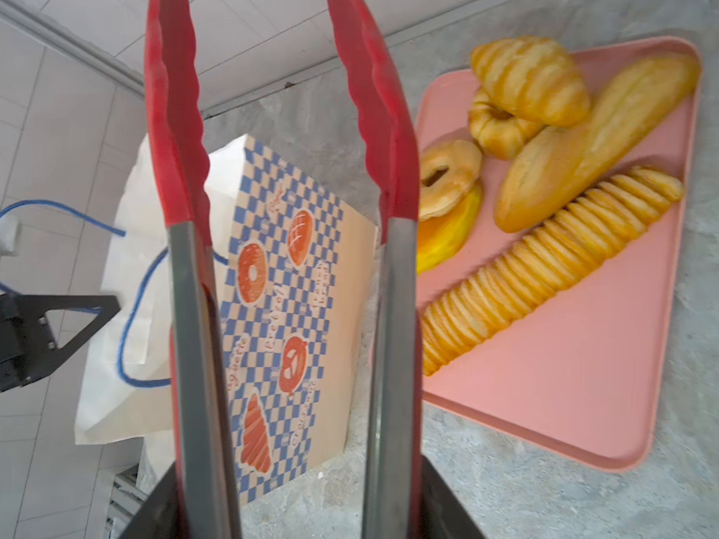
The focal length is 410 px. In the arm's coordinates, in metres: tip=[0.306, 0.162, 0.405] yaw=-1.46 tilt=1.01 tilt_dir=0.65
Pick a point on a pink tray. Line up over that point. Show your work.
Pink tray: pixel (558, 382)
Going straight down, the gripper lands at: (304, 473)
Gap right in the image ≈ -0.002 m
Gap up in the image ≈ 0.033 m
Image right, in the arm's axes = (cos(yaw), sin(yaw)) = (cos(-1.46), sin(-1.46)) = (0.111, -0.994)
Image up, in the arm's axes = (-sin(yaw), cos(yaw)) = (0.994, 0.111)
Move = gap right × image right + gap up × image up = -0.002 × (0.111, -0.994) + 0.033 × (0.994, 0.111) = (0.033, 0.006) m
New position = tip + move = (0.306, 0.162) + (0.033, 0.006) = (0.339, 0.168) m
Distance to move = √(0.033² + 0.006²) = 0.034 m
Lined up to begin with (within 0.02 m)? 0.034 ≥ 0.02, so no
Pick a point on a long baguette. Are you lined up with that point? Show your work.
Long baguette: pixel (591, 229)
Going straight down, the gripper lands at: (304, 473)
Gap right in the image ≈ 0.051 m
Gap up in the image ≈ 0.155 m
Image right, in the arm's axes = (cos(yaw), sin(yaw)) = (cos(-1.46), sin(-1.46)) = (0.111, -0.994)
Image up, in the arm's axes = (-sin(yaw), cos(yaw)) = (0.994, 0.111)
Move = gap right × image right + gap up × image up = 0.051 × (0.111, -0.994) + 0.155 × (0.994, 0.111) = (0.160, -0.033) m
New position = tip + move = (0.306, 0.162) + (0.160, -0.033) = (0.466, 0.129) m
Distance to move = √(0.160² + (-0.033)²) = 0.163 m
Lined up (within 0.02 m)? 0.163 ≥ 0.02, so no
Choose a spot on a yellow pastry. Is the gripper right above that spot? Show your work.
Yellow pastry: pixel (526, 71)
Going straight down, the gripper lands at: (304, 473)
Gap right in the image ≈ 0.034 m
Gap up in the image ≈ 0.286 m
Image right, in the arm's axes = (cos(yaw), sin(yaw)) = (cos(-1.46), sin(-1.46)) = (0.111, -0.994)
Image up, in the arm's axes = (-sin(yaw), cos(yaw)) = (0.994, 0.111)
Move = gap right × image right + gap up × image up = 0.034 × (0.111, -0.994) + 0.286 × (0.994, 0.111) = (0.288, -0.002) m
New position = tip + move = (0.306, 0.162) + (0.288, -0.002) = (0.594, 0.160) m
Distance to move = √(0.288² + (-0.002)²) = 0.288 m
Lined up (within 0.02 m)? 0.288 ≥ 0.02, so no
